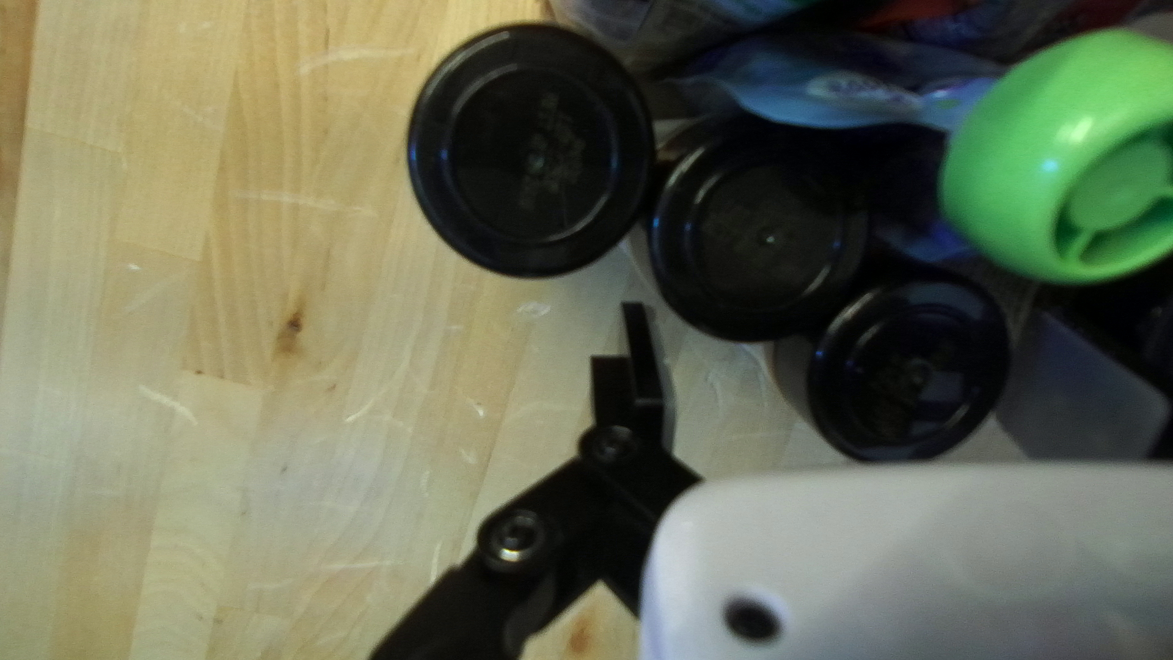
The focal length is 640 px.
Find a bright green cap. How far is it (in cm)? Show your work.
Position in the image: (1052, 159)
Edge pixels: (1056, 44), (1056, 283)
Size in the image = 283 − 44 = 239 px
Actual size ≈ 3.2 cm
Depth = focal length × actual size / size in the image = 640 × 3.2 / 239 = 8.6 cm
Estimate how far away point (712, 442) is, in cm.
25.8
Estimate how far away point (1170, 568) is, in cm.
7.1
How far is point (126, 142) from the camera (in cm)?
20.6
